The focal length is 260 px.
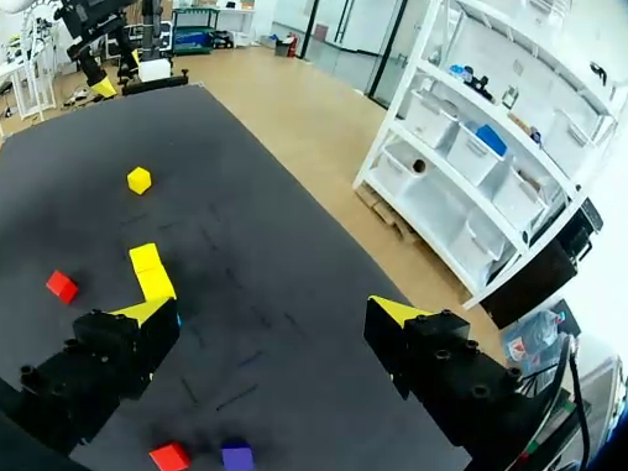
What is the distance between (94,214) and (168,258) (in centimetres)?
16.5

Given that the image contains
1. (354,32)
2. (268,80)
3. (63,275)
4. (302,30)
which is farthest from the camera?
(302,30)

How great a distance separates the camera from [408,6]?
196.0 centimetres

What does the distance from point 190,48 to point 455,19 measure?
2939mm

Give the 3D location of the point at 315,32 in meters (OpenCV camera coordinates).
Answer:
(0.125, -2.939, 2.986)

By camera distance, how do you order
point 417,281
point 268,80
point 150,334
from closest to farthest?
point 150,334, point 417,281, point 268,80

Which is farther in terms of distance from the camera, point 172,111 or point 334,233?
point 172,111

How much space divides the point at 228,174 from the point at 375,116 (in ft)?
8.894

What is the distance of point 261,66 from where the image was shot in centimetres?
278.9

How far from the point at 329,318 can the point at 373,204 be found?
1.415 meters

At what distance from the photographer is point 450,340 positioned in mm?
71

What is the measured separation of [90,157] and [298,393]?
0.572 m

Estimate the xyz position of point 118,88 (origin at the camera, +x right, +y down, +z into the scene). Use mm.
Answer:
(-1925, -1442, 1744)

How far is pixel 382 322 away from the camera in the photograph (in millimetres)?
103

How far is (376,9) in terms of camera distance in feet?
7.483

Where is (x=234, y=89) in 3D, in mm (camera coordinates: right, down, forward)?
(-760, -1435, 2200)

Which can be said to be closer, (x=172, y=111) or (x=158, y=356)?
(x=158, y=356)

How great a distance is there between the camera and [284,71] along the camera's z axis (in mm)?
2881

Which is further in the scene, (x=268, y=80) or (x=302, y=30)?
(x=302, y=30)

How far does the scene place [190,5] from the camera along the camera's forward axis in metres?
1.858

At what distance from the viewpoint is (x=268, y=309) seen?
33.7cm

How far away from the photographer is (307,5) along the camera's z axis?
268.8 centimetres

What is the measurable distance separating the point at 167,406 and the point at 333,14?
4.034 m
